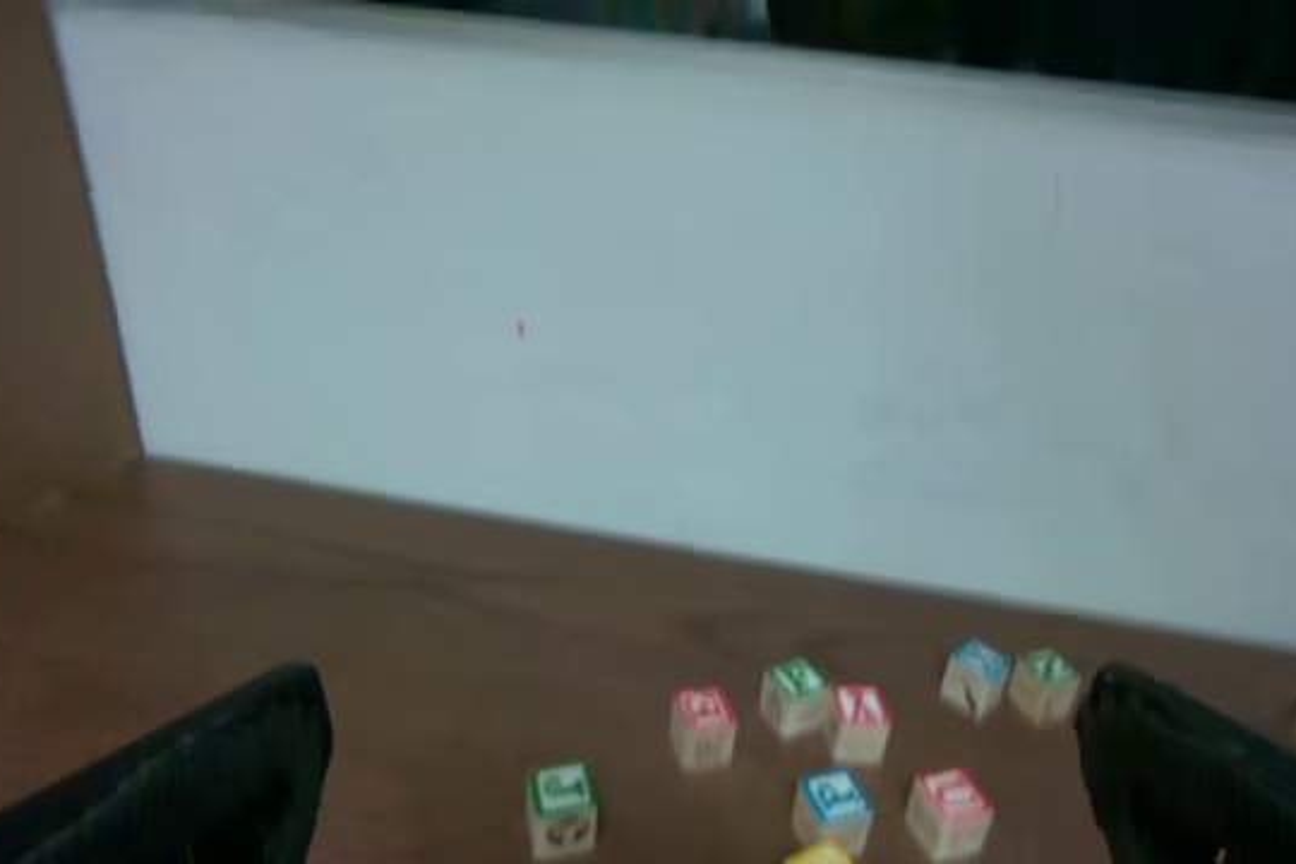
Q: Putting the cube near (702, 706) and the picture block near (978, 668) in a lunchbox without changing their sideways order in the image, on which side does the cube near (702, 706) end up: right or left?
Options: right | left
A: left
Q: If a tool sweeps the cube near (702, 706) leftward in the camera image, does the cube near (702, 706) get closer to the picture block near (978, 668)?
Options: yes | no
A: no
